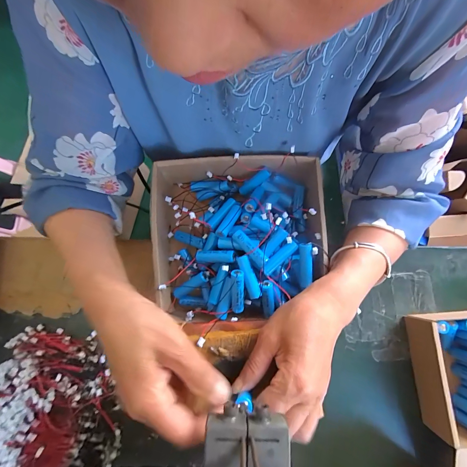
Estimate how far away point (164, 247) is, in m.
0.290
